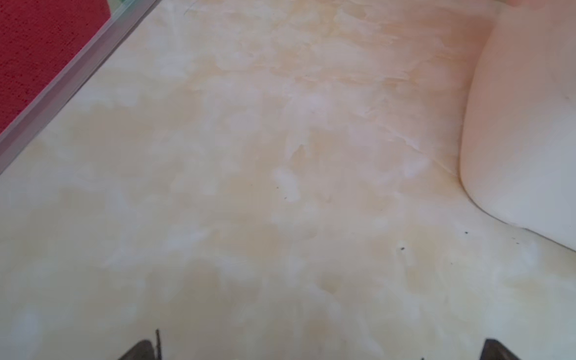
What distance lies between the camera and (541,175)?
0.504 feet

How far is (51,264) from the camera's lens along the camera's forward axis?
0.570 feet

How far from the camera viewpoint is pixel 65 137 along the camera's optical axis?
21.6cm

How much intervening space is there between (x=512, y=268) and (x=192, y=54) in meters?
0.26

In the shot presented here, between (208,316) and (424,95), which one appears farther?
(424,95)

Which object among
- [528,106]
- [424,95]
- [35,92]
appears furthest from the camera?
[35,92]

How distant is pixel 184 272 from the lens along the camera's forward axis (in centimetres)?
17.3

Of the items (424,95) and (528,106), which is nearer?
(528,106)

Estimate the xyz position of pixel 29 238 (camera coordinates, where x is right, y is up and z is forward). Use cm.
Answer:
(-12.9, -2.7, 18.1)

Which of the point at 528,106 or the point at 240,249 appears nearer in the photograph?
the point at 528,106

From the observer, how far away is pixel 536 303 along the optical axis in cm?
17.0

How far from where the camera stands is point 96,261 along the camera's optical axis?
17.5 centimetres

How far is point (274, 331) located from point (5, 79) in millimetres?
269

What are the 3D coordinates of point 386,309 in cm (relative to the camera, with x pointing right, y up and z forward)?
(5.0, -6.1, 16.6)

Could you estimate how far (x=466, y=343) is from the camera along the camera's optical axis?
159 mm

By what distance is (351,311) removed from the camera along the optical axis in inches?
6.51

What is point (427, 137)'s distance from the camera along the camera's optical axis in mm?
229

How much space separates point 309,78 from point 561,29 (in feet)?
0.55

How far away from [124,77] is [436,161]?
0.748ft

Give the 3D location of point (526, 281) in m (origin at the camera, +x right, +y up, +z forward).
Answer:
(0.135, -0.053, 0.176)

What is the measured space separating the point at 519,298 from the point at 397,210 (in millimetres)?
77

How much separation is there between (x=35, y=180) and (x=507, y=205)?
0.27 metres

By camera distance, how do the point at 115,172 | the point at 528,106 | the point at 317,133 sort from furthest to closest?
1. the point at 317,133
2. the point at 115,172
3. the point at 528,106
